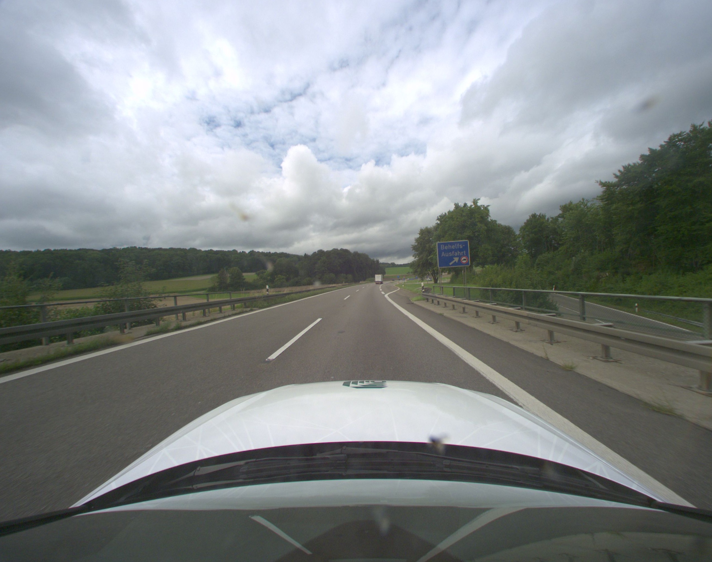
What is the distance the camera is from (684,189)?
27.8 metres

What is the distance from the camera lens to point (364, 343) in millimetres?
6445

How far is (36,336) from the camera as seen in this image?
544 cm

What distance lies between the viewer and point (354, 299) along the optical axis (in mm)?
22252

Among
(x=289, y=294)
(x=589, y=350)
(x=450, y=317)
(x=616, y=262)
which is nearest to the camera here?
(x=589, y=350)

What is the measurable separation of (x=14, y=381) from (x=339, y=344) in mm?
5331

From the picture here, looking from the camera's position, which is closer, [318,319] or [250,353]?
[250,353]

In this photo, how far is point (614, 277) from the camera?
37706mm

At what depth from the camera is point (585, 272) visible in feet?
142

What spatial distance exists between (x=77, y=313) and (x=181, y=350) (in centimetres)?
897

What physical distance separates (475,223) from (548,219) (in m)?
37.9

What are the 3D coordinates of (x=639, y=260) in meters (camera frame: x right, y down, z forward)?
(39.39, -2.71, 37.69)

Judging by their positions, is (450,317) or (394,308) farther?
(394,308)

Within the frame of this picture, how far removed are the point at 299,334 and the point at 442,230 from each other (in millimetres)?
42218

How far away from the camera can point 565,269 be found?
158 ft

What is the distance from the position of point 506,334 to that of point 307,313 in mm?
8762

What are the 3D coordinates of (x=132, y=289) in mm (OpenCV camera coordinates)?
(-10313, 466, 12015)

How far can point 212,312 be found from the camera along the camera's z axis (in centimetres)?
1368

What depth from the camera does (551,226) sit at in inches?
2573

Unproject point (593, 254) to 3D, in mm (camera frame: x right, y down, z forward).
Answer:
(39081, -4160, 44796)

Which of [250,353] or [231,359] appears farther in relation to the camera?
[250,353]

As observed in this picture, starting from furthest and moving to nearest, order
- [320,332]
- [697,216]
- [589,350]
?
1. [697,216]
2. [320,332]
3. [589,350]

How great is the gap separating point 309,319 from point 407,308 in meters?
6.08
